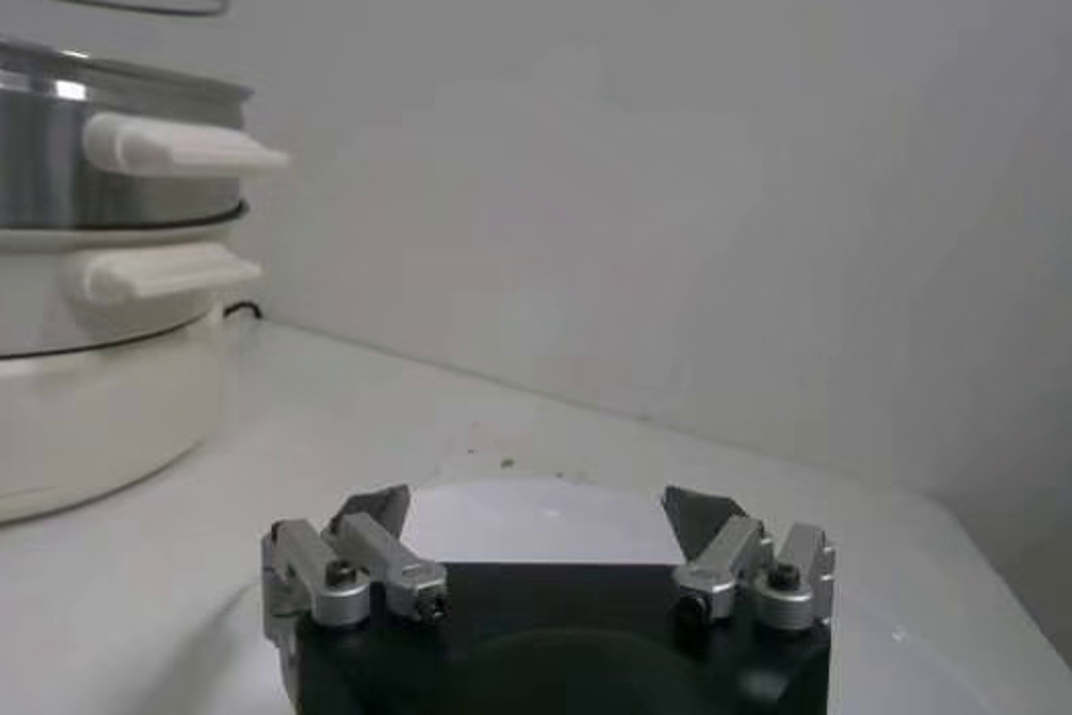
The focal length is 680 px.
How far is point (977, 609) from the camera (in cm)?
41.4
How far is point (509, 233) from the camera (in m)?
0.61
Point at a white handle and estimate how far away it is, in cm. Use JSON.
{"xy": [143, 148], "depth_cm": 28.1}
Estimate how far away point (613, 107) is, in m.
0.56
